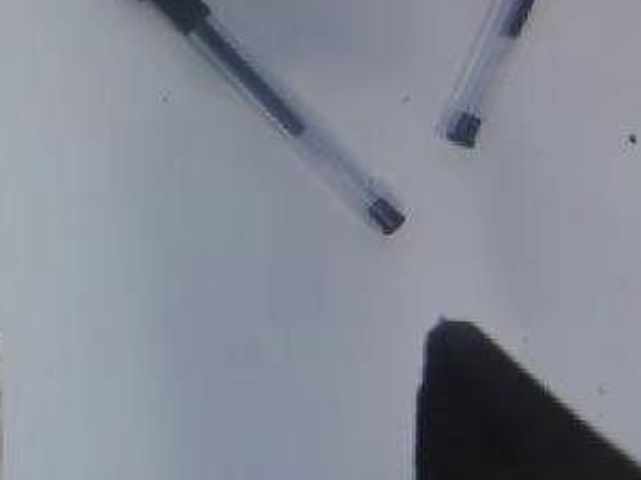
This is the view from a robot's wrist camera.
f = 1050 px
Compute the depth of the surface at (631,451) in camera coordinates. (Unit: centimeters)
35 centimeters.
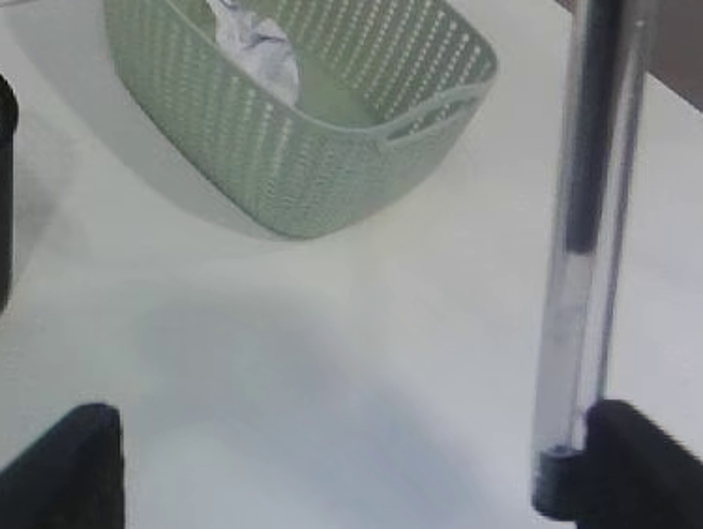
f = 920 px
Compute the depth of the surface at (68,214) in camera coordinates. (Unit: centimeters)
46 centimeters.
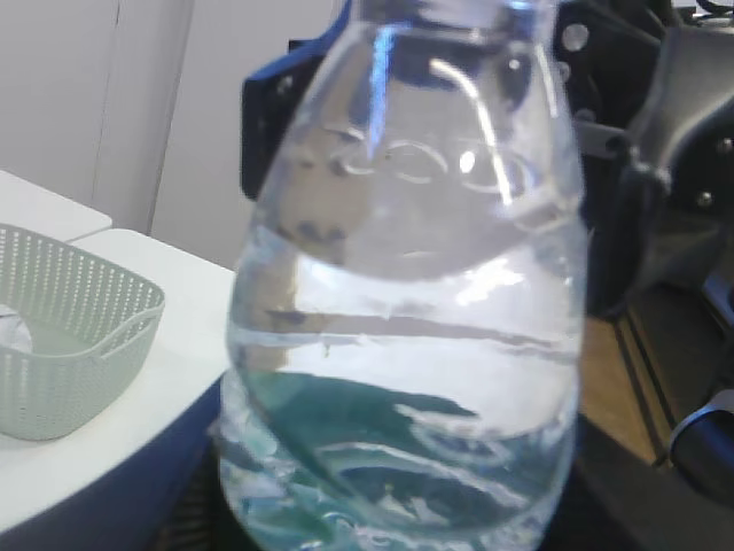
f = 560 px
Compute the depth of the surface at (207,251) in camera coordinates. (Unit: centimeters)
208 centimeters.
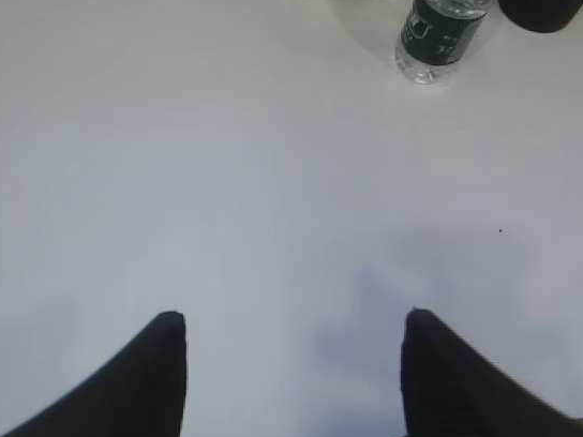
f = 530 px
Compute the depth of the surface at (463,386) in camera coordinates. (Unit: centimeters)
9 centimeters.
